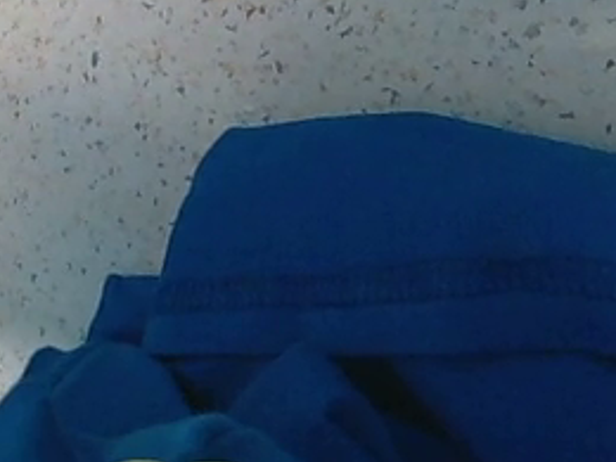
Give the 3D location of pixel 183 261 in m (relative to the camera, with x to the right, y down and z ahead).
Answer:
(-0.030, 0.007, 0.224)

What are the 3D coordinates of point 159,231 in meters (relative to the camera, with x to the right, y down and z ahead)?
(-0.045, 0.000, 0.278)

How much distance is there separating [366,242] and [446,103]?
52 millimetres

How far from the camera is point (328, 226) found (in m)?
0.204

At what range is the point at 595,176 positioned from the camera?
0.179 metres

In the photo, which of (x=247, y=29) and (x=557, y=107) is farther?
(x=247, y=29)

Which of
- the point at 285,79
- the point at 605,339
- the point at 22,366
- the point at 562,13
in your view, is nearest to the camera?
the point at 605,339

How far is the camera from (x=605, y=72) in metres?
0.210

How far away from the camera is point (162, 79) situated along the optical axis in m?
0.276

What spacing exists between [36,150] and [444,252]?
17.2 cm

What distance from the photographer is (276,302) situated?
0.208 meters

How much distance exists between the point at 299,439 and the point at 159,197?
0.384 ft

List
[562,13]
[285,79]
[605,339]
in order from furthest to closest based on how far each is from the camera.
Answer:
[285,79] → [562,13] → [605,339]

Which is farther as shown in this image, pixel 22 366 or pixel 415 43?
pixel 22 366

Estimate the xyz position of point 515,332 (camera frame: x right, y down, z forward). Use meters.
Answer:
(0.038, 0.019, 0.181)

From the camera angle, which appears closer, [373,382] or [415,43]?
[373,382]

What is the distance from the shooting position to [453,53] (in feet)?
0.749

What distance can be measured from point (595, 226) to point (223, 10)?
13.2 cm

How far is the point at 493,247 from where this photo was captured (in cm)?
18.1

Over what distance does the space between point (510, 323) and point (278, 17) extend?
0.115 meters

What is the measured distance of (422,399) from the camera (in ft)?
0.615

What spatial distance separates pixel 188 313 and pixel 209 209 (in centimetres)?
2.6

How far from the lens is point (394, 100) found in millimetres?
237
